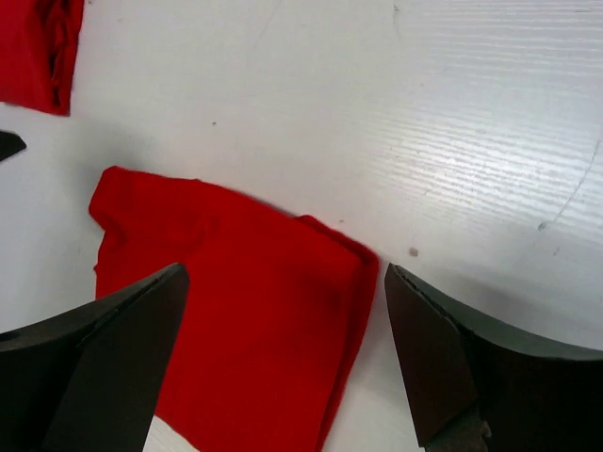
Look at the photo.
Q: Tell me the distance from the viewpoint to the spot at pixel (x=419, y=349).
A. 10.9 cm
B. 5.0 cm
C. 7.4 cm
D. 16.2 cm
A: A.
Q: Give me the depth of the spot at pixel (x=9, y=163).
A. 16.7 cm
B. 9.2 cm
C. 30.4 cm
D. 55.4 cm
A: D.
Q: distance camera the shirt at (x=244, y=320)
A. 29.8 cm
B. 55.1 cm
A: A.
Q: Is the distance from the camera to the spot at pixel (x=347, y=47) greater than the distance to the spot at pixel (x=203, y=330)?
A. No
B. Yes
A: A.
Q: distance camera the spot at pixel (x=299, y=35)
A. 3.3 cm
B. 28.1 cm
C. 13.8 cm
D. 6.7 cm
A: B.
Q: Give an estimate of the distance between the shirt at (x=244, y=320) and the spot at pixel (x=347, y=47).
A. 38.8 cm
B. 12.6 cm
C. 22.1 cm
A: C.
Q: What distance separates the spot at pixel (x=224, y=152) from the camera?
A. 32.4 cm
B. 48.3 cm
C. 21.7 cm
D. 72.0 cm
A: A.
